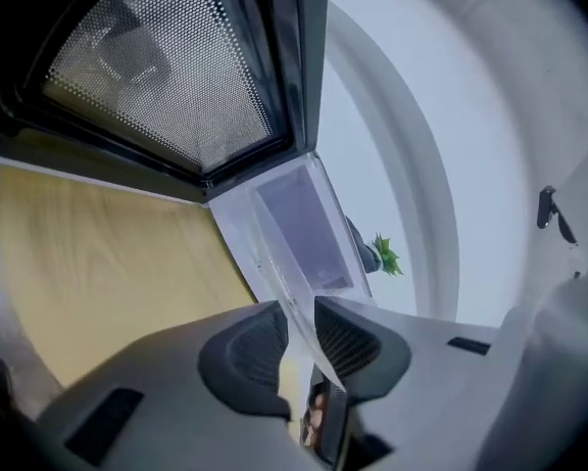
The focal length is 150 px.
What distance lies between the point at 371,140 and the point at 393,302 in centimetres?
75.3

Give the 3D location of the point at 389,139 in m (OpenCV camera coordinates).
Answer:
(0.387, -0.387, 0.494)

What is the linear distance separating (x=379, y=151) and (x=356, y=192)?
19.5 centimetres

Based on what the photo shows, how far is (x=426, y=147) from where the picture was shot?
0.47m

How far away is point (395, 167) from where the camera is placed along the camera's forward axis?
0.52 metres

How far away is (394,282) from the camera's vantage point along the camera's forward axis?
2.053 feet

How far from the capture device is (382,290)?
0.64 metres

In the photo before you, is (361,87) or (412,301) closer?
(361,87)

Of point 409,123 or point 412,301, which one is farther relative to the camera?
point 412,301

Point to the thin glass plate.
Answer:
(297, 308)

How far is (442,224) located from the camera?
1.768 feet

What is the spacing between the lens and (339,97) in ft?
1.57

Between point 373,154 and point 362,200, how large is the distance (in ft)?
0.63

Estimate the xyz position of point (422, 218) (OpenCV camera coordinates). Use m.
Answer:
(0.555, -0.069, 0.546)

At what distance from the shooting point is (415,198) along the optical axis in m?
0.53

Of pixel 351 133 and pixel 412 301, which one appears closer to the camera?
pixel 351 133

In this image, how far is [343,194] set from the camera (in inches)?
22.37

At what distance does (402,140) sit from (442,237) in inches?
19.00
